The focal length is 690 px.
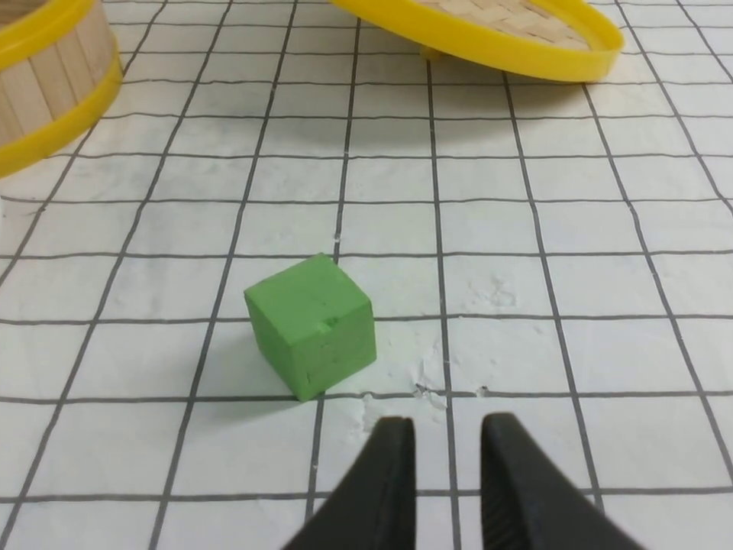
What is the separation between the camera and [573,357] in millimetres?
269

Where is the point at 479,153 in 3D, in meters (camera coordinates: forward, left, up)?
(0.376, -0.062, 0.066)

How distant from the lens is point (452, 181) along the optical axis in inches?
14.12

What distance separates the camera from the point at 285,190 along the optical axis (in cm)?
35.9

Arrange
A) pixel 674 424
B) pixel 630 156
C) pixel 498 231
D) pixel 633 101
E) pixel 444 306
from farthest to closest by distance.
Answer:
1. pixel 633 101
2. pixel 630 156
3. pixel 498 231
4. pixel 444 306
5. pixel 674 424

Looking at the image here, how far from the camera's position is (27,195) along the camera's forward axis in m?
0.362

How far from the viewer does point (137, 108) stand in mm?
422

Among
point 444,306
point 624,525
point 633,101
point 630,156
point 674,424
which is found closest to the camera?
point 624,525

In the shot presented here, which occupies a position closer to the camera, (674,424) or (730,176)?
(674,424)

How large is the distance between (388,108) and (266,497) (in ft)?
0.840

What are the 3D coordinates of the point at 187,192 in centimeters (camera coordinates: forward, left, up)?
(36.1, 9.0, 4.2)

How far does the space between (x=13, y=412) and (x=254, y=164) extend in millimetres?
171

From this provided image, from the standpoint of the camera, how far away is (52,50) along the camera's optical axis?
0.371m

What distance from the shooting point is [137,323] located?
295mm

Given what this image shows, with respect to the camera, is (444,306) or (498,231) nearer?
(444,306)

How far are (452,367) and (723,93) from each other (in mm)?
277

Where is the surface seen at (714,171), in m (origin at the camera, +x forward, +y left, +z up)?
(0.356, -0.183, 0.055)

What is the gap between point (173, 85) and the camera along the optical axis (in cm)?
44.2

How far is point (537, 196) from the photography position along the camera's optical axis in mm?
346

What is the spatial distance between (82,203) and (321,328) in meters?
0.177

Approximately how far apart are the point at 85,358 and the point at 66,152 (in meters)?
0.156

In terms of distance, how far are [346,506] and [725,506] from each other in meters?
0.187
